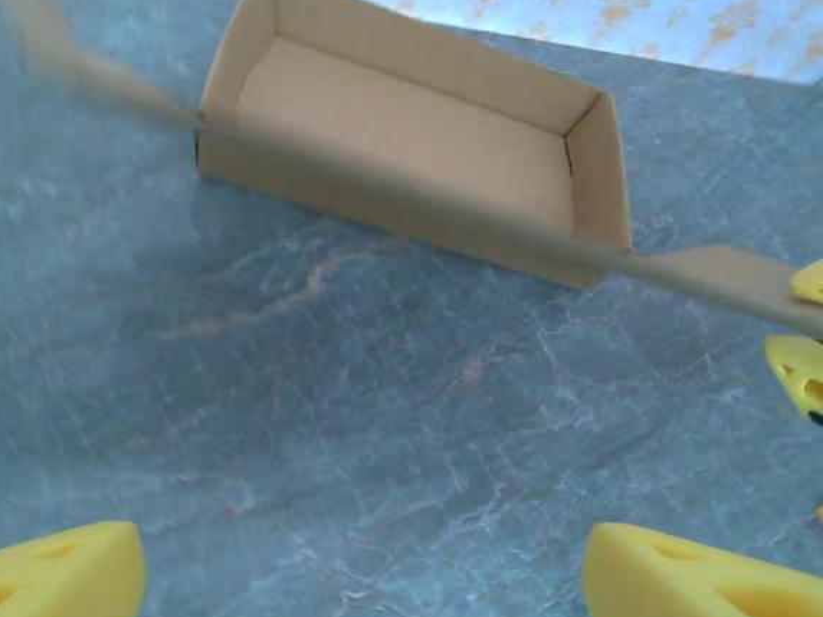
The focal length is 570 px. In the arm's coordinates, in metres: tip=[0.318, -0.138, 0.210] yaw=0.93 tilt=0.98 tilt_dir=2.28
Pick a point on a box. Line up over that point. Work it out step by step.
Box: at (399, 94)
Spot straight below the gripper: (240, 612)
Error right in the picture ≈ 0.091 m
Error up in the picture ≈ 0.375 m
Picture right, in the arm's axes = (cos(yaw), sin(yaw)) = (cos(0.93), sin(0.93)) = (0.598, 0.802)
Picture up, in the arm's axes = (-sin(yaw), cos(yaw)) = (-0.802, 0.598)
Move = error right × picture right + error up × picture up = 0.091 × (0.598, 0.802) + 0.375 × (-0.802, 0.598) = (-0.246, 0.297) m
Target = tip + move = (0.318, -0.138) + (-0.246, 0.297) = (0.072, 0.159) m
Distance to move = √((-0.246)² + 0.297²) = 0.386 m
Lined up already (within 0.02 m)? 0.386 ≥ 0.02, so no
